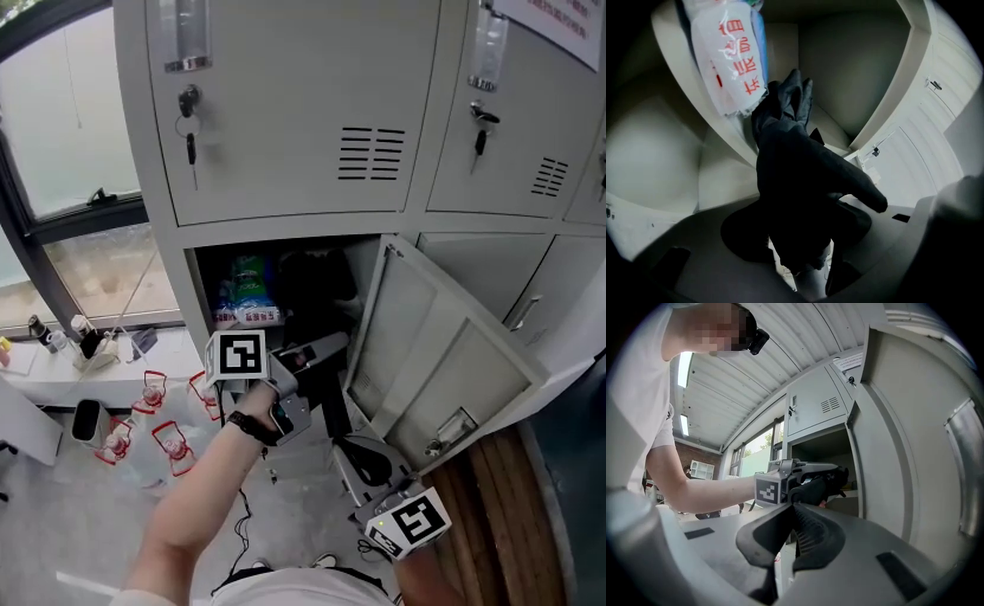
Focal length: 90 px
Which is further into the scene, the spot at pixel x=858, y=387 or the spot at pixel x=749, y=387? spot at pixel x=749, y=387
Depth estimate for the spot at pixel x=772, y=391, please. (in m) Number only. 1.5
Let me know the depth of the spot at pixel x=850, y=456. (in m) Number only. 0.6
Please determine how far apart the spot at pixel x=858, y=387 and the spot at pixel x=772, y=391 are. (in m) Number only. 1.9
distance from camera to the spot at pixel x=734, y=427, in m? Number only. 2.4
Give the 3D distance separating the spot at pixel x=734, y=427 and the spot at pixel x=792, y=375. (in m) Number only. 2.2
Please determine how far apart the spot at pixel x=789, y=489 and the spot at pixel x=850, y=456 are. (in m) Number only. 0.6
